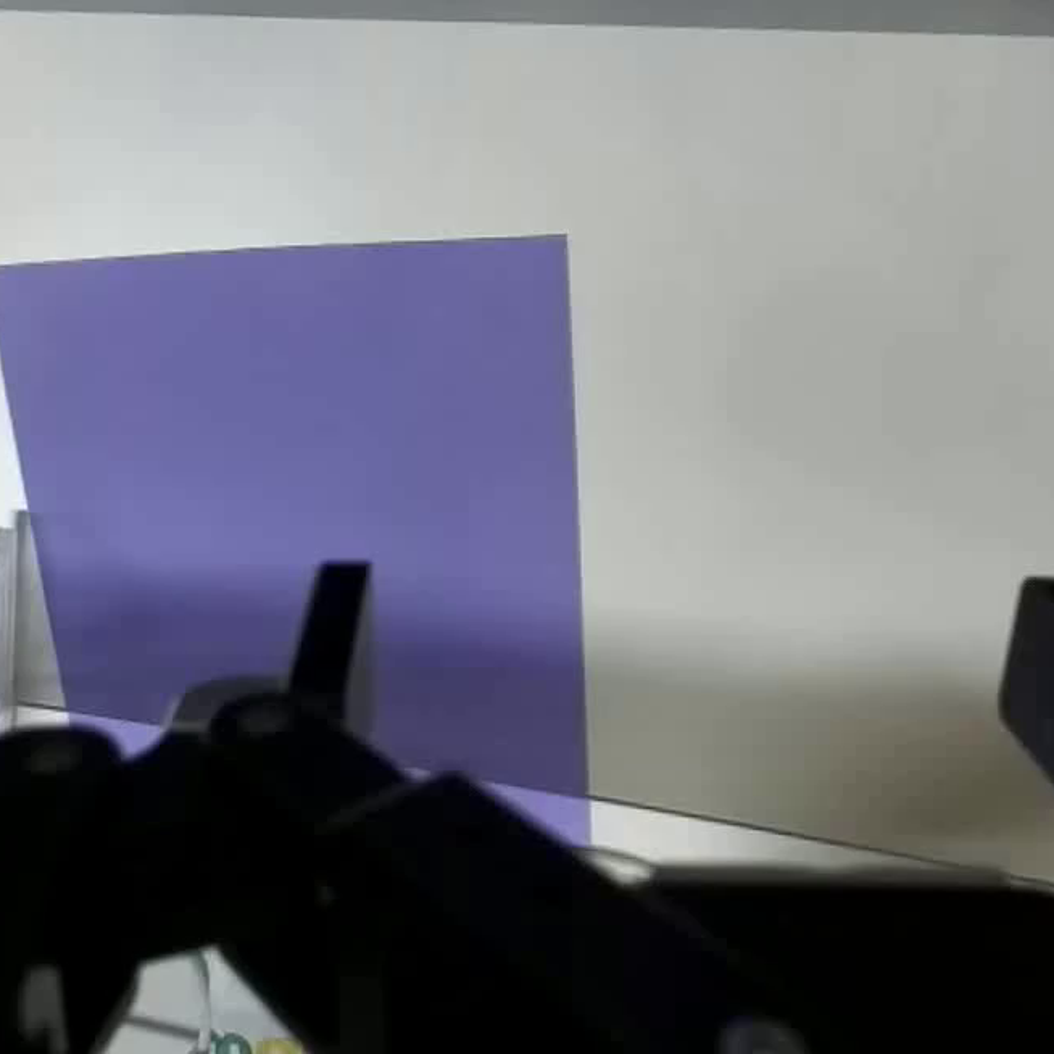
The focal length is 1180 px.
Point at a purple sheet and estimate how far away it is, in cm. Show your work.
Position in the image: (308, 426)
Endpoints: (37, 541), (577, 517)
Apparent size = √((577 − 37)² + (541 − 517)²) = 541 px
True size ≈ 25.9 cm
Depth = focal length × true size / apparent size = 1180 × 25.9 / 541 = 56.5 cm
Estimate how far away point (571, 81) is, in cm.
50.2
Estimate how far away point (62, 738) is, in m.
0.109
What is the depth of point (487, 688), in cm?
59.5
